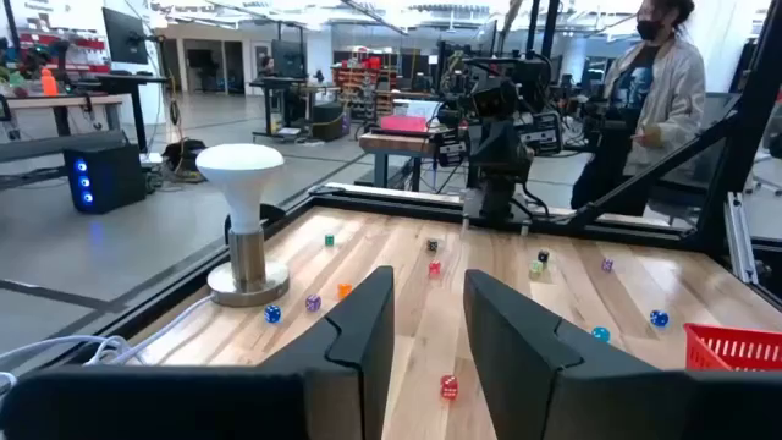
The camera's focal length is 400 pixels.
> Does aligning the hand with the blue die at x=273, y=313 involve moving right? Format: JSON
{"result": false}
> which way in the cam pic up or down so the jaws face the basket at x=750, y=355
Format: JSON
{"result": "down"}
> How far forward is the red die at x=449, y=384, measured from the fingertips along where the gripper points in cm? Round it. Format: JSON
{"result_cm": 18}
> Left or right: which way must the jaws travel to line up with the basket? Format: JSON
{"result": "right"}
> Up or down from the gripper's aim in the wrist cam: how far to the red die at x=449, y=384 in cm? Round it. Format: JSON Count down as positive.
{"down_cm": 19}
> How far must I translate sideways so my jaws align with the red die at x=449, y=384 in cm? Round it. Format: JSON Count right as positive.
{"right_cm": 4}
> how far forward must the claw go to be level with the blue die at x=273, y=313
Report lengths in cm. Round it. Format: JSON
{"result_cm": 26}
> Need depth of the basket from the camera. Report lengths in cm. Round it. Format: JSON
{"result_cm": 37}
